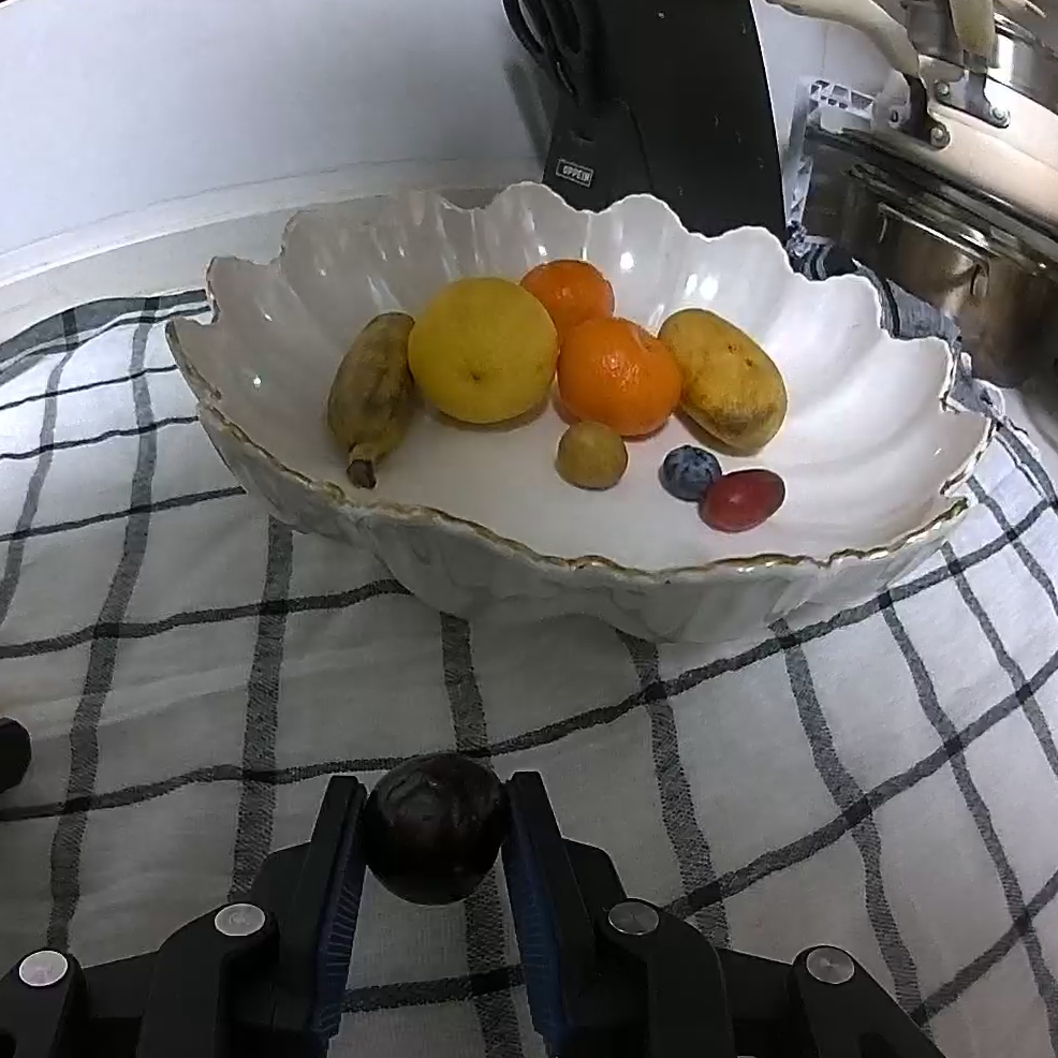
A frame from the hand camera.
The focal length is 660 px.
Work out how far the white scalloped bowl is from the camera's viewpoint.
Roughly 21.7 centimeters.

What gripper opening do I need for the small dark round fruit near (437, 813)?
Roughly 2.4 centimeters.

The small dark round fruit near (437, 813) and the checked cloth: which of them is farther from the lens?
The checked cloth.

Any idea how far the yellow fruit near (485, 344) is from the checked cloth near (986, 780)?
Roughly 22.0 centimeters.

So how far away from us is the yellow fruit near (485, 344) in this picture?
Roughly 21.1 centimeters.

